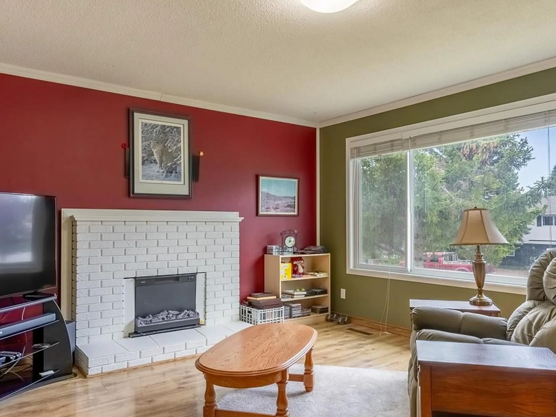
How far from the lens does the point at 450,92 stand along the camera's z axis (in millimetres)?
3960

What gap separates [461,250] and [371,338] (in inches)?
49.0

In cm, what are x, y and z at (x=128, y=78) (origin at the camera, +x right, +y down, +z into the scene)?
(-133, -116, 369)

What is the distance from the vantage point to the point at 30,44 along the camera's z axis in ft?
9.70

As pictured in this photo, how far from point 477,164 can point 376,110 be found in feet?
4.34

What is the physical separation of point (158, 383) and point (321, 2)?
108 inches

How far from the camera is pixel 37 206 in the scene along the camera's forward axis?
3.10m

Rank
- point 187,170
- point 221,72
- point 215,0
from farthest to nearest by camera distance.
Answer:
point 187,170, point 221,72, point 215,0

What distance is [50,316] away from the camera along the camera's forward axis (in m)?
3.01

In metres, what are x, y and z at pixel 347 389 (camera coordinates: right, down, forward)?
(0.48, 1.25, 2.82)

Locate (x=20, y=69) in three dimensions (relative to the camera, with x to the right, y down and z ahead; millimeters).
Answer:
(-2125, -1144, 3416)

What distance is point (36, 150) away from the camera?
3.51 meters

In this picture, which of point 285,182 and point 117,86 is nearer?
point 117,86

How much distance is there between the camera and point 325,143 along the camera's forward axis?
534 centimetres

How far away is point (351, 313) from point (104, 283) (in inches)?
110

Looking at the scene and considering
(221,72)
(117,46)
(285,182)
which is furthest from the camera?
(285,182)

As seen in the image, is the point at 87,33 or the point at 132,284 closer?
the point at 87,33

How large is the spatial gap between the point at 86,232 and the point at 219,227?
4.31 ft

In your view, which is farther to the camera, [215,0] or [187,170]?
[187,170]

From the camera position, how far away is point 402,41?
293 centimetres

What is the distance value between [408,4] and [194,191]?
273cm

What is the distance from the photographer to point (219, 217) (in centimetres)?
435

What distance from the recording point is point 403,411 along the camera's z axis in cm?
248
